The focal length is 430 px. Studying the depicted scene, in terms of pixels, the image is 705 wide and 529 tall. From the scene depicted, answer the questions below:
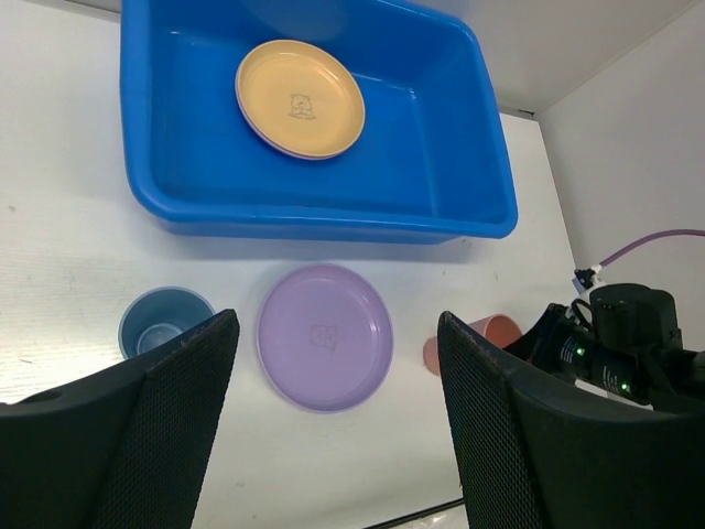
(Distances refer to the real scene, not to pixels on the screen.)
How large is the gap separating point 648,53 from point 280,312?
0.82 metres

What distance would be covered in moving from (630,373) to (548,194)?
0.57m

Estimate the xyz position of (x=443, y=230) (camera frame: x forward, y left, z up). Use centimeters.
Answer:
(55.9, -11.7, 4.9)

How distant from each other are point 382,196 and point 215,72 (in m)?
0.31

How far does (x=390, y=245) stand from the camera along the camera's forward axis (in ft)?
2.28

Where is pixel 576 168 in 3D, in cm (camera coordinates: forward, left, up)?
(92.1, -48.1, 21.5)

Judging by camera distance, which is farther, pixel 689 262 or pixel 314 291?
pixel 689 262

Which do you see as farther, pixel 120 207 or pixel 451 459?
pixel 451 459

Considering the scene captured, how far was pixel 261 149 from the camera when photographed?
0.63m

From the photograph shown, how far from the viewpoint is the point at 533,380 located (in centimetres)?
8.7

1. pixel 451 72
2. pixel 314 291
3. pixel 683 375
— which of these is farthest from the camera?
pixel 451 72

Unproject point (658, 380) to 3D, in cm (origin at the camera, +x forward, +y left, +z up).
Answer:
(41.8, -29.9, -11.0)

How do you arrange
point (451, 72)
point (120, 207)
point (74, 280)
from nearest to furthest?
point (74, 280)
point (120, 207)
point (451, 72)

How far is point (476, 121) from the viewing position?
0.69 meters

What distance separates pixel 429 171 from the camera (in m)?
0.76

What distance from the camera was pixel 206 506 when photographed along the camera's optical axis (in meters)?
0.48

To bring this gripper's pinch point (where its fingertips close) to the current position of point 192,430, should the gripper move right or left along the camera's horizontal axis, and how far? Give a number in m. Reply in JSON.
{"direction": "left", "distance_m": 0.035}

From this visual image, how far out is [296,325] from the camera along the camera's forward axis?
58.3 centimetres

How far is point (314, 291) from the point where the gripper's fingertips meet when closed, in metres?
0.46

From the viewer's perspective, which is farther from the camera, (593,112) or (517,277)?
(593,112)

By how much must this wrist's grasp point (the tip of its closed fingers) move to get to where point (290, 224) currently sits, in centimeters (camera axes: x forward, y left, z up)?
(32.2, 6.2, 6.5)

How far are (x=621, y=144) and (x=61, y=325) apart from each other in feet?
3.18

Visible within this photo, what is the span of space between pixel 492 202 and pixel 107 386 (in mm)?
639

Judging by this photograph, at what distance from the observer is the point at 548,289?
0.84 m

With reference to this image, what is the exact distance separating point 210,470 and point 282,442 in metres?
0.09

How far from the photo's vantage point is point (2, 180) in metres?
0.48

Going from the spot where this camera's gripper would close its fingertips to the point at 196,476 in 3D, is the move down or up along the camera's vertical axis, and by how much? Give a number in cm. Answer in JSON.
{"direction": "down", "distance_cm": 3.9}
